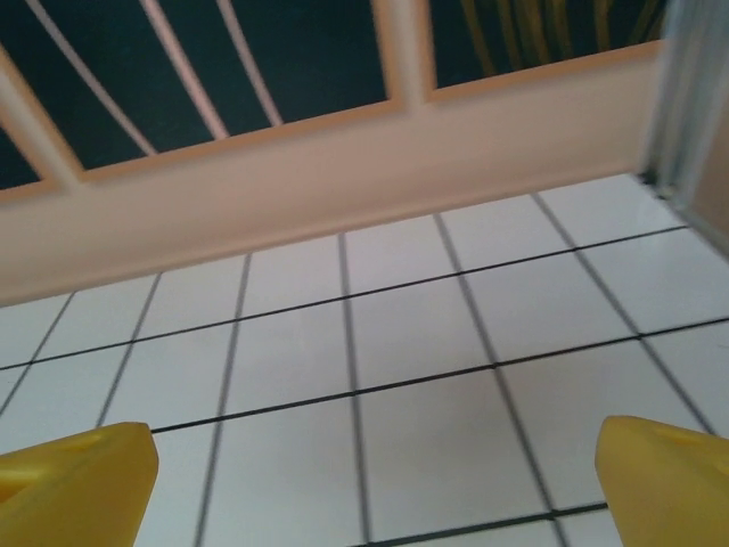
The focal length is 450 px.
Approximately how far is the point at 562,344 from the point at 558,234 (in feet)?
0.418

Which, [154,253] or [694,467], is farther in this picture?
[154,253]

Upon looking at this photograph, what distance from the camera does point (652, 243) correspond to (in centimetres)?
37.0

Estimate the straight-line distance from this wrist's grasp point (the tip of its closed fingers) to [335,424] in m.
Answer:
0.220

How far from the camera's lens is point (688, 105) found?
41.2 centimetres

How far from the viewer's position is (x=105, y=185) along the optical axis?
45.0 cm

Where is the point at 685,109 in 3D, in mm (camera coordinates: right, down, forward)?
(300, -157, 416)

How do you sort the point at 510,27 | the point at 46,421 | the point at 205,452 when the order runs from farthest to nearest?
the point at 510,27 > the point at 46,421 > the point at 205,452

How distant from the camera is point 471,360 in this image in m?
0.319

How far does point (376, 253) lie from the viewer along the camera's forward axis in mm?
431

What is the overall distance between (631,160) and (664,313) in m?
0.224

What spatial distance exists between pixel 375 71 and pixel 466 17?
8.8 centimetres

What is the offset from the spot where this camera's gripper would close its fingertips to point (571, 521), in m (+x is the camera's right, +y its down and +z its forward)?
(0.106, 0.092, 0.139)

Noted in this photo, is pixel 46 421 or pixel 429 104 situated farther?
pixel 429 104

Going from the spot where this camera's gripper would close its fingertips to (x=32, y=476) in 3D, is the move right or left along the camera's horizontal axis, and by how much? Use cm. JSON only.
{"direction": "left", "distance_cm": 5.4}

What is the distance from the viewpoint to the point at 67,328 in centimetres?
44.0

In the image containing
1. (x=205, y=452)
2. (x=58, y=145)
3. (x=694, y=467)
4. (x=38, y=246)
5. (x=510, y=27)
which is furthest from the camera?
(x=38, y=246)

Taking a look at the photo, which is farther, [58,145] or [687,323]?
[58,145]

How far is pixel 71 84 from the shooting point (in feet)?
1.278

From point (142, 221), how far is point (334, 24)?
28.0 centimetres

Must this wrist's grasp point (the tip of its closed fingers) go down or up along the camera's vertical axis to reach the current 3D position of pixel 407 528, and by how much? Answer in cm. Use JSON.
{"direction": "down", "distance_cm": 10.3}

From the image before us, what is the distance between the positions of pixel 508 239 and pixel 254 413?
0.263m

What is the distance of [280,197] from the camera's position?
472 mm

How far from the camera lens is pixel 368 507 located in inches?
10.13

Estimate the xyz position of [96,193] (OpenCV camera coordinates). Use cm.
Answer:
(-27.3, -8.7, 45.4)

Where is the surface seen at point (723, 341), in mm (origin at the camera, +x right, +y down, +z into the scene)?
(235, 41, 291)

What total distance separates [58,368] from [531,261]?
42.6 centimetres
